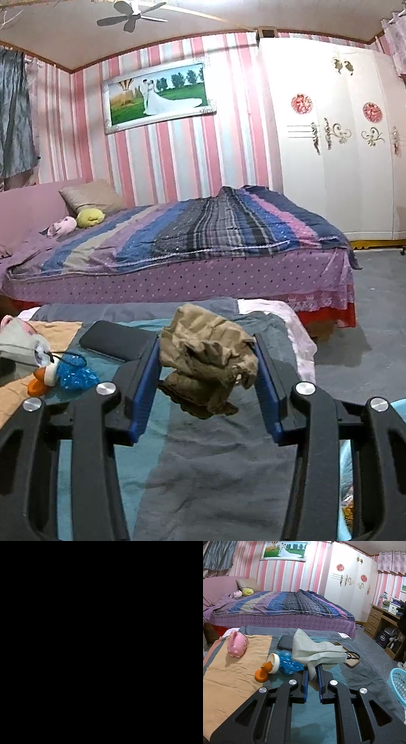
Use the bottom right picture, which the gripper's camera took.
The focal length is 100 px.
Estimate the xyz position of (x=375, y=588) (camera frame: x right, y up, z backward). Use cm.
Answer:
(207.6, 161.5, -193.4)

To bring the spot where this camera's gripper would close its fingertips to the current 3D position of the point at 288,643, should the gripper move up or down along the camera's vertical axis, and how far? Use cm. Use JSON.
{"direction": "up", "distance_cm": 2.7}

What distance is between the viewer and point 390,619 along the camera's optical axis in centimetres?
125.3

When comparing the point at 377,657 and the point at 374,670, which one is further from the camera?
the point at 377,657

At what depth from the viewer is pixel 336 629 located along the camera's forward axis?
977 millimetres

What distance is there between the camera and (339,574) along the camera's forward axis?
1.766m

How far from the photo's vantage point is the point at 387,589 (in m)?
1.551

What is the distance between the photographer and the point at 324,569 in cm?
206.1

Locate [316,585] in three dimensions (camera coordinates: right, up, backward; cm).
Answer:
(32.4, 163.0, -242.6)

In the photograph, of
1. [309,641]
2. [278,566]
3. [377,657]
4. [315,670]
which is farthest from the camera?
[278,566]

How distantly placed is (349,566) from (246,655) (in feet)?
8.765

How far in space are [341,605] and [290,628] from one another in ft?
7.105

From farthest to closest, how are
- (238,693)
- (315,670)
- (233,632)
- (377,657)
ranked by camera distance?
1. (377,657)
2. (233,632)
3. (238,693)
4. (315,670)

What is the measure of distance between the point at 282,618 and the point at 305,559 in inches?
91.18

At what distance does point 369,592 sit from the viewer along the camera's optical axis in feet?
6.578

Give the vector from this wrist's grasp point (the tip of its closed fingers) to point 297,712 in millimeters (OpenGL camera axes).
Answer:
(-30, -128, -46)

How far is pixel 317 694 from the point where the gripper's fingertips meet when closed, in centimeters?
14.1

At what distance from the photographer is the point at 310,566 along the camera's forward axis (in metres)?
2.071

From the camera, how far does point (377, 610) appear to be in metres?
1.567

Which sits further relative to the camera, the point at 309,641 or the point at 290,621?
the point at 290,621

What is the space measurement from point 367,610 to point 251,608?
2.877m

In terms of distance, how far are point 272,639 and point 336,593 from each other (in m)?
2.203

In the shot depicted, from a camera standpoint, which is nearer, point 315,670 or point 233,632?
point 315,670

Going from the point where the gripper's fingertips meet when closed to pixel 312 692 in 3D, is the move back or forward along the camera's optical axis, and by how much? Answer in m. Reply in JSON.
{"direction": "forward", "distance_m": 0.096}

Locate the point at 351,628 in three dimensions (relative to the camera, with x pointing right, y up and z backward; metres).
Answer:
(0.525, 0.158, -0.979)

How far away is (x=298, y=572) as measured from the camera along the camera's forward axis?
2.153 m

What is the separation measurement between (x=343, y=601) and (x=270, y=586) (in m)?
2.058
